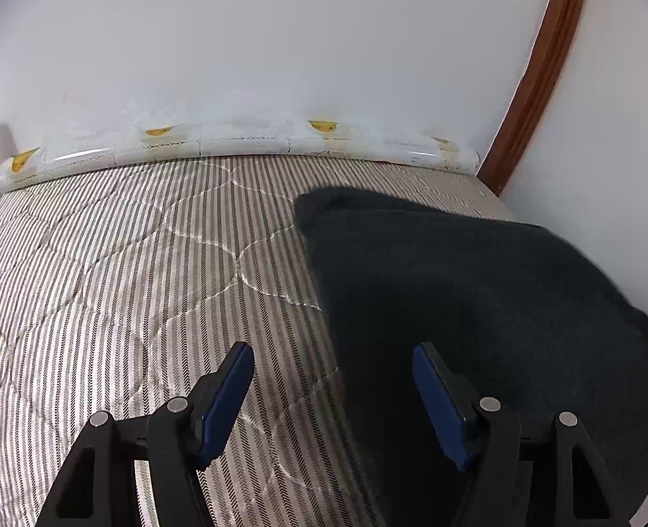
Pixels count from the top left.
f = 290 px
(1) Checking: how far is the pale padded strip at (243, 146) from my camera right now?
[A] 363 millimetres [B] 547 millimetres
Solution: [A] 363 millimetres
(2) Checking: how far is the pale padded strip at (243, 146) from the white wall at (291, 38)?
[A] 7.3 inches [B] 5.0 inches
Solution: [A] 7.3 inches
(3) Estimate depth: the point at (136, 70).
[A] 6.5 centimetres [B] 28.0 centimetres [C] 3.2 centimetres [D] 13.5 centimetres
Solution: [B] 28.0 centimetres
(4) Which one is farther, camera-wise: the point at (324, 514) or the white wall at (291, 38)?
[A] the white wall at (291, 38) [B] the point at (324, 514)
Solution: [A] the white wall at (291, 38)
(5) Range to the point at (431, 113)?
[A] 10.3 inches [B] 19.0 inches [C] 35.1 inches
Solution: [B] 19.0 inches
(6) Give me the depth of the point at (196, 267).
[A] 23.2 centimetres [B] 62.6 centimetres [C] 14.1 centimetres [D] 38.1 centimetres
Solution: [A] 23.2 centimetres
